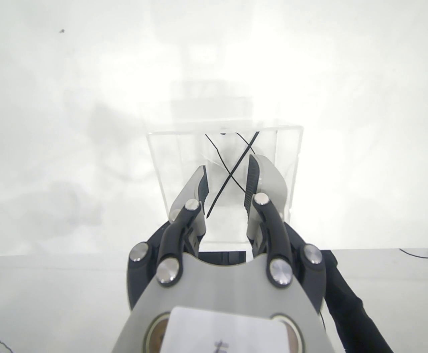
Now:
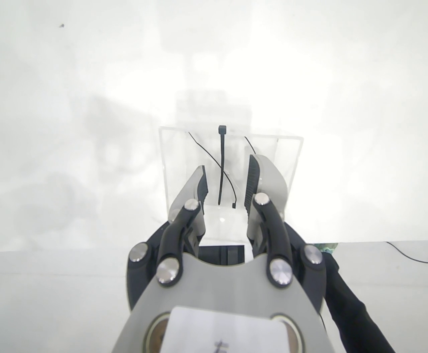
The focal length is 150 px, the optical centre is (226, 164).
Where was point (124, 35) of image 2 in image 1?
[124, 41]
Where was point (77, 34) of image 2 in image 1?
[76, 40]
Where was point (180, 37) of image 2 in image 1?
[183, 44]
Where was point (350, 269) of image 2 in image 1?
[349, 263]
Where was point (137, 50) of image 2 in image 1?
[138, 57]
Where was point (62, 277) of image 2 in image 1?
[66, 273]
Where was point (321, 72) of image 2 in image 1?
[329, 78]
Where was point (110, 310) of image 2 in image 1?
[115, 304]
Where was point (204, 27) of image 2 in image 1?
[208, 32]
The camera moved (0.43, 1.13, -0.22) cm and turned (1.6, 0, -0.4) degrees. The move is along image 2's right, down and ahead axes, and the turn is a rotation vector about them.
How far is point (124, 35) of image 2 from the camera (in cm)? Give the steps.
In image 1: (124, 41)
Lens distortion: small
With the camera's turn undone = (124, 41) rotated by (-1.6, 0, 0.4) degrees = (127, 47)
Parallax in y = 47 - 35 = 12 px
Pixels from centre = 47 - 164 = -117 px
Depth = (focal length × move down - pixels from centre × move ahead) / parallax = (150 × 1.13 - (-117) × (-0.22)) / 12 = (169.5 - 25.74) / 12 = 143.76 / 12 = 12.0 cm
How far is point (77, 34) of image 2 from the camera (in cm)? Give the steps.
In image 1: (76, 40)
Lens distortion: small
With the camera's turn undone = (76, 40) rotated by (-1.6, 0, 0.4) degrees = (80, 46)
Parallax in y = 46 - 34 = 12 px
Pixels from centre = 46 - 164 = -118 px
Depth = (focal length × move down - pixels from centre × move ahead) / parallax = (150 × 1.13 - (-118) × (-0.22)) / 12 = (169.5 - 25.96) / 12 = 143.54 / 12 = 12.0 cm
